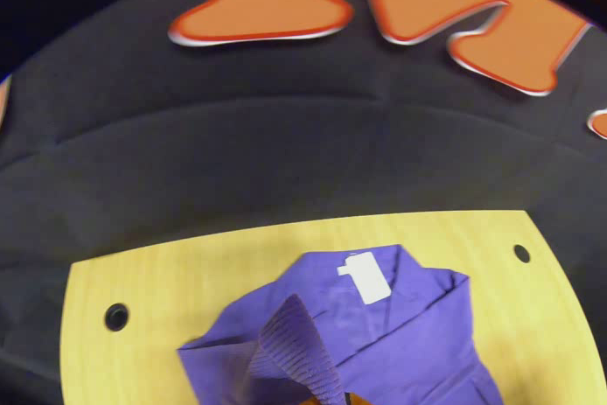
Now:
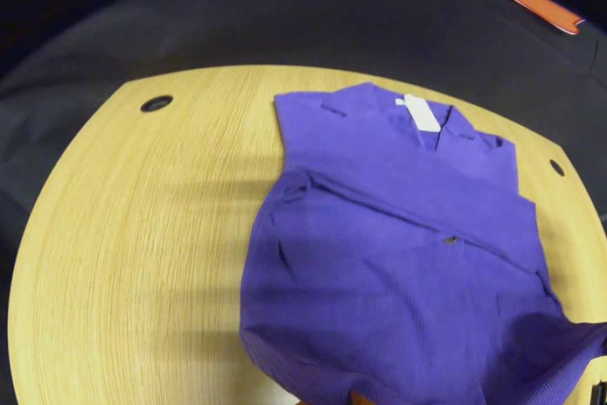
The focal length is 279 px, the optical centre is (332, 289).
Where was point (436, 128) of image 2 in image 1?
[385, 292]
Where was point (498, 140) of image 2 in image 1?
[452, 276]
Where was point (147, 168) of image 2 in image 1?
[148, 403]
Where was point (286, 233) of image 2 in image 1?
out of view
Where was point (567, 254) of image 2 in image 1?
[531, 367]
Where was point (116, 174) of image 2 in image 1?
out of view
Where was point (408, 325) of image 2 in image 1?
out of view
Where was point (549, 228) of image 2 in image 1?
[511, 351]
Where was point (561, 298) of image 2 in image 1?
out of view
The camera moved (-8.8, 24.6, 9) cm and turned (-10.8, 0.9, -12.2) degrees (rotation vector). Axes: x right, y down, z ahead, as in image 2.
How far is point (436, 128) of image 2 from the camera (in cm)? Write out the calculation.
In image 1: (385, 292)
Lens distortion: too large to triangulate
Depth ≈ 37.8 cm
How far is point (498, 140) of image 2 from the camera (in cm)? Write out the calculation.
In image 1: (452, 276)
Lens distortion: too large to triangulate
Depth ≈ 39.7 cm
